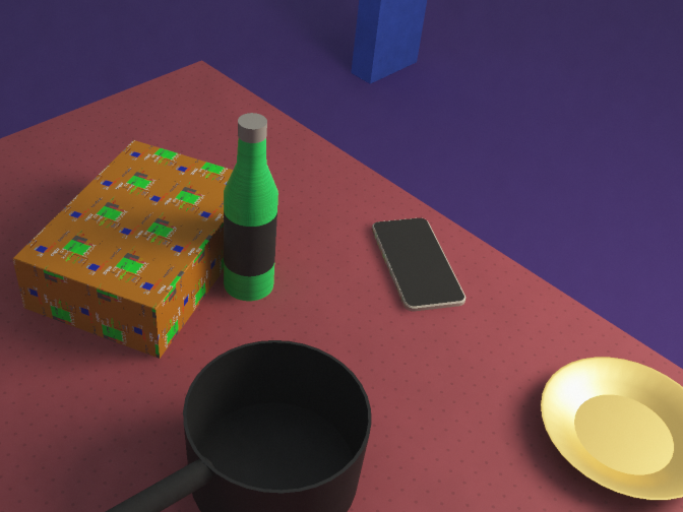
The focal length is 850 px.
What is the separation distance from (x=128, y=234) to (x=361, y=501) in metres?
0.390

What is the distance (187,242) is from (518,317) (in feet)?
1.307

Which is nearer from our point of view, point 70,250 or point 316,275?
point 70,250

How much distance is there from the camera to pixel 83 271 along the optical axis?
89.8 centimetres

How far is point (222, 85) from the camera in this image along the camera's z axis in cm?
134.5

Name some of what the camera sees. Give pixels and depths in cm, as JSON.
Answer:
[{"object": "box", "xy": [131, 249], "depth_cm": 93.0}, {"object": "phone", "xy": [418, 264], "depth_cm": 105.9}, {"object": "pot", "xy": [268, 434], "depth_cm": 85.6}, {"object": "bottle", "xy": [250, 215], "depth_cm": 91.0}]

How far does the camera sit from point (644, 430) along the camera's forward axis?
2.972 feet

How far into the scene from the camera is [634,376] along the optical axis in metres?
0.946

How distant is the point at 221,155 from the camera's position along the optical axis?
1.205 meters

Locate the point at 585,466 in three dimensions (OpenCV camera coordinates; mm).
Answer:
(239, 207, 849)

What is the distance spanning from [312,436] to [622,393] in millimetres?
344

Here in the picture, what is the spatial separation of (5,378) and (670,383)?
27.94 inches

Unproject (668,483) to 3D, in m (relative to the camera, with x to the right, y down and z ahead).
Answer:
(0.319, 0.222, 0.849)

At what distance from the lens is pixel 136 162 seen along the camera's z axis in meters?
1.049

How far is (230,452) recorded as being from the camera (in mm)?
835

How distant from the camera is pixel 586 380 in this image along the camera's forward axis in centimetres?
93.9

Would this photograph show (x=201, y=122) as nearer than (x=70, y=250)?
No

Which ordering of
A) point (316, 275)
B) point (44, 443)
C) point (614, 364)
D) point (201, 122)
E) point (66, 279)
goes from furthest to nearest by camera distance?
1. point (201, 122)
2. point (316, 275)
3. point (614, 364)
4. point (66, 279)
5. point (44, 443)
